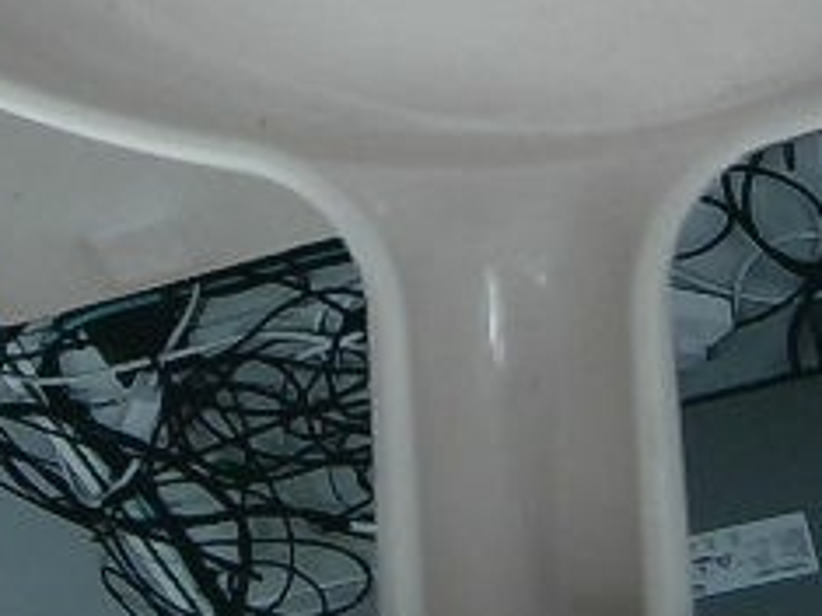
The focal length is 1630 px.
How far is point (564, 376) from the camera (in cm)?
16.1
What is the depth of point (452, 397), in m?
0.16
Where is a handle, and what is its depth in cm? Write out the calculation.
Location: (526, 397)
Endpoints: (381, 571), (685, 564)
Apparent span = sqrt((685 - 381)^2 + (571 - 564)^2) = 304 px
Physical span ≈ 2.8 cm
Distance = focal length * physical span / apparent span = 1630 * 2.8 / 304 = 15.0 cm
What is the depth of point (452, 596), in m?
0.15
